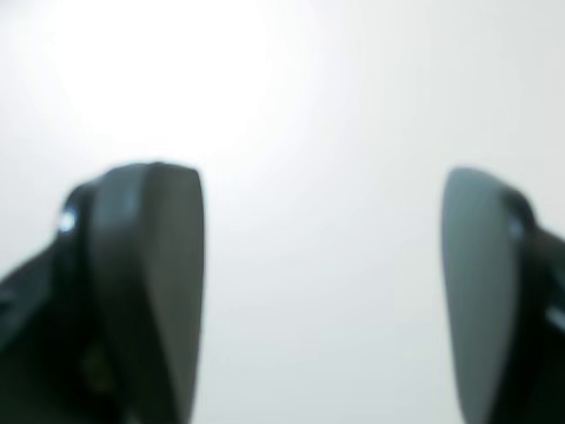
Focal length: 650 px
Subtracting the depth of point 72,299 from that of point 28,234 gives 13.3 centimetres.
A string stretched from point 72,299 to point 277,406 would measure 11.9 centimetres.
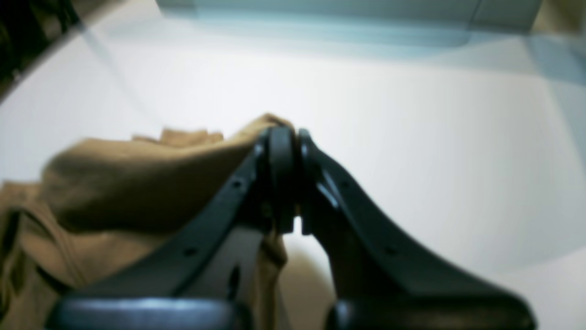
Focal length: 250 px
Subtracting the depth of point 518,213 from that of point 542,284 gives -3.7 centimetres.
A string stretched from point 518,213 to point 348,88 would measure 24.0 centimetres.
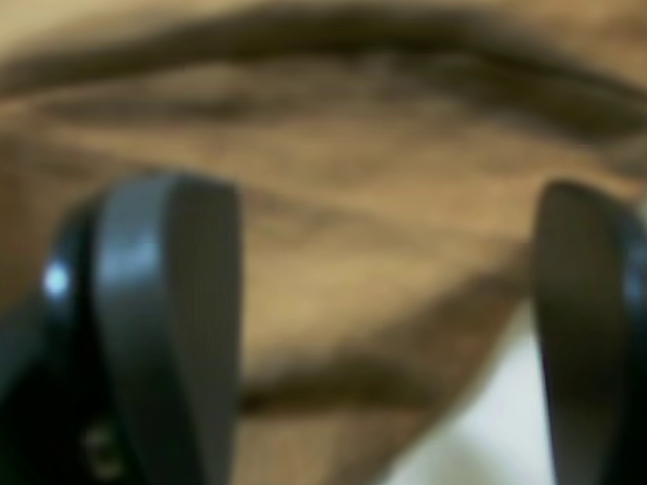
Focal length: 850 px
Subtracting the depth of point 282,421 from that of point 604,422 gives -7.2 centimetres.
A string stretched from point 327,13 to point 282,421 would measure 7.6 centimetres.
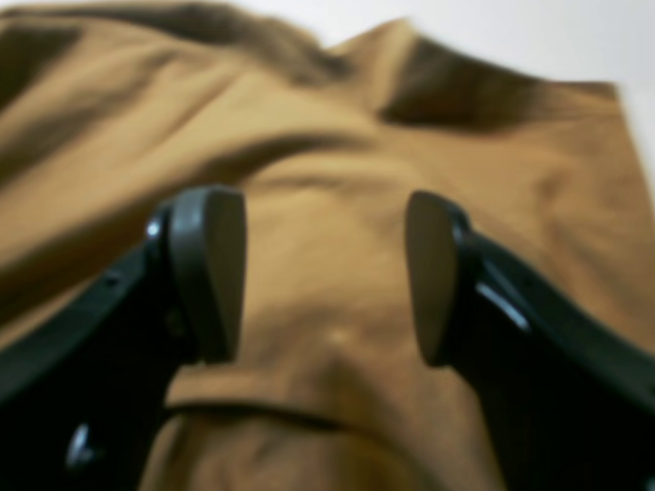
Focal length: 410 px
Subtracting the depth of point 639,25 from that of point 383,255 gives -4.2 centimetres.
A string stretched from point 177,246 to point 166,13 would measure 20.3 centimetres.
